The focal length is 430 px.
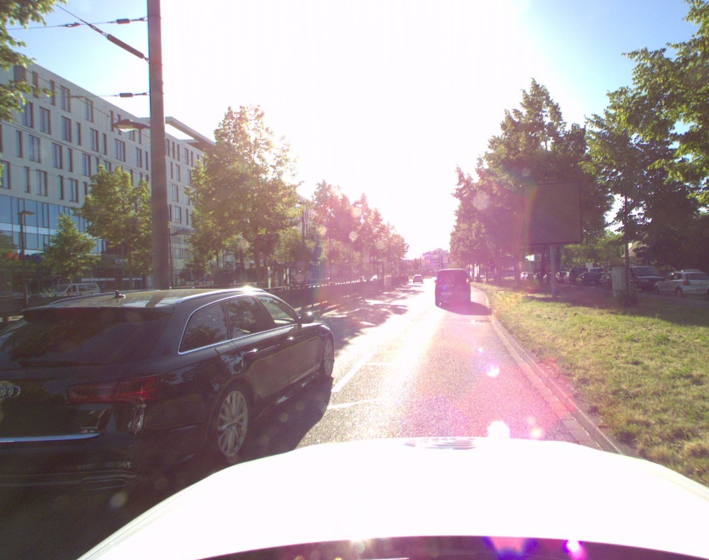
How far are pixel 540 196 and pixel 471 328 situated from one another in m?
8.71

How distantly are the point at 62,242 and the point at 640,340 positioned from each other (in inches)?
1656

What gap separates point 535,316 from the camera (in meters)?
12.1

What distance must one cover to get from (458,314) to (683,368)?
38.6 ft

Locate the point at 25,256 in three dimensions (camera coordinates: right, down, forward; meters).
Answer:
(-32.52, -2.41, 51.34)

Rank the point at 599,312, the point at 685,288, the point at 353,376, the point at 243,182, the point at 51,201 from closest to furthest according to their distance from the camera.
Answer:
the point at 353,376 → the point at 599,312 → the point at 243,182 → the point at 685,288 → the point at 51,201

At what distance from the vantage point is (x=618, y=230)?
15012 millimetres

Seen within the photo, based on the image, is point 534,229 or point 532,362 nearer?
point 532,362

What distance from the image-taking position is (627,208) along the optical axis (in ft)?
44.0

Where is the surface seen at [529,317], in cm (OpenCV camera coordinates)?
(522, 112, 1209)

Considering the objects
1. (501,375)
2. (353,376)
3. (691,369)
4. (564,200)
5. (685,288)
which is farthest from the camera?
(685,288)

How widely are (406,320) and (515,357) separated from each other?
288 inches

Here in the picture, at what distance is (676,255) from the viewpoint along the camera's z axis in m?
40.5

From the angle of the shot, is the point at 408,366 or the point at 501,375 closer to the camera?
the point at 501,375

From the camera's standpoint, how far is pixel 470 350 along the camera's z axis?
869 centimetres

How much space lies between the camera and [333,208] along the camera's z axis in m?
24.1

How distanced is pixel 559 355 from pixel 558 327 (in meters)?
3.14

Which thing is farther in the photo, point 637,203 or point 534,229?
point 534,229

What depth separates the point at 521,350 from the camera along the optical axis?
7.84 meters

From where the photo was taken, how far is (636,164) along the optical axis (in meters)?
12.1

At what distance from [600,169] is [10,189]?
55.9 meters

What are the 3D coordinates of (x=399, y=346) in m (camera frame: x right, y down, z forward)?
(1.09, 1.45, 9.60)

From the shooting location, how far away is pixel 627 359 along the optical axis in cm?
586
